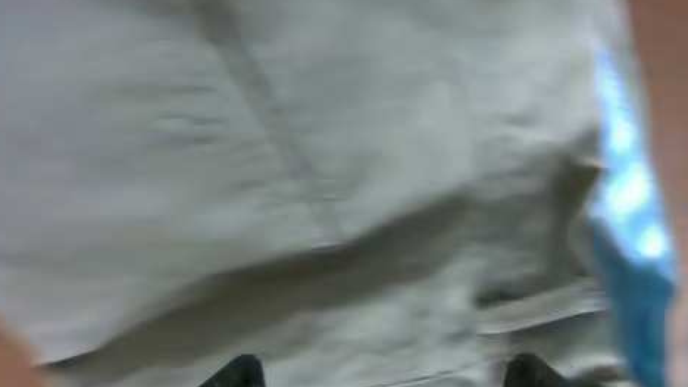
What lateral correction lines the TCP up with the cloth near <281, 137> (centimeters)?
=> Estimate: 4.2 centimeters to the left.
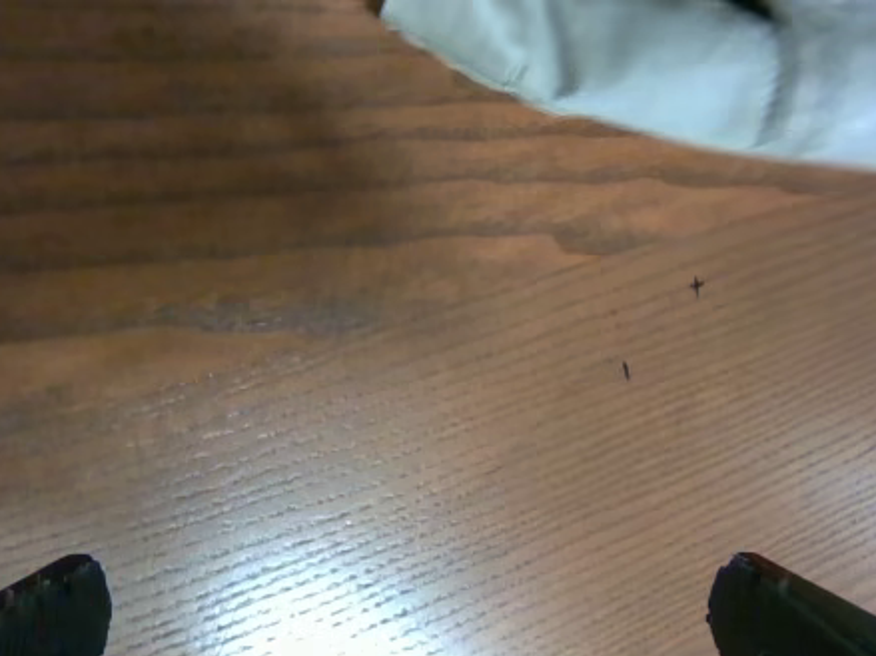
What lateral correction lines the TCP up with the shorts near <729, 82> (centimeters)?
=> Estimate: 9.9 centimeters to the right.
